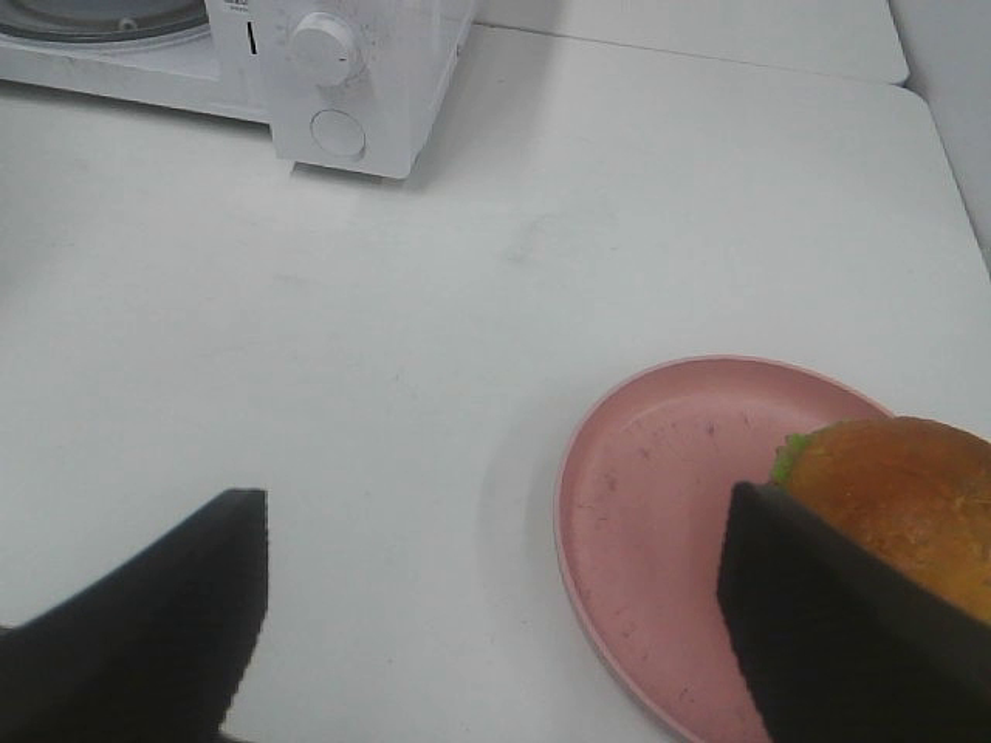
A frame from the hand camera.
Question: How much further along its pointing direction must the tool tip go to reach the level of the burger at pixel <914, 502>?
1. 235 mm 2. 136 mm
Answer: 2

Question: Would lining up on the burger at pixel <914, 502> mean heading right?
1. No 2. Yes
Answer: 2

